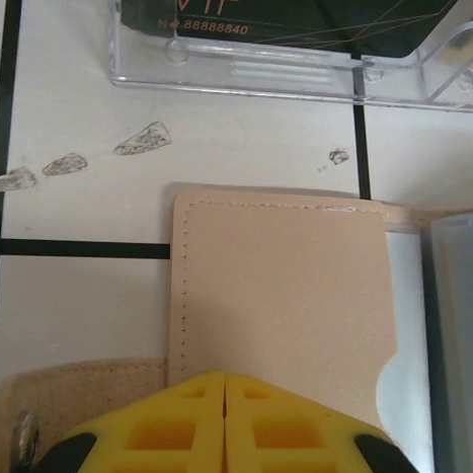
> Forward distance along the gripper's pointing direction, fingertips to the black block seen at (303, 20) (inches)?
2.3 inches
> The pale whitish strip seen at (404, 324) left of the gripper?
No
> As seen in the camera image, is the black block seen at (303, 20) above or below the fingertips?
Above
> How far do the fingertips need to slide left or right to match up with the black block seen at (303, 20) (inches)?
0.8 inches right
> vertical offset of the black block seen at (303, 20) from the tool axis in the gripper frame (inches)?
3.1 inches up
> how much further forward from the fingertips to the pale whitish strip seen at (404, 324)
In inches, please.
1.0 inches
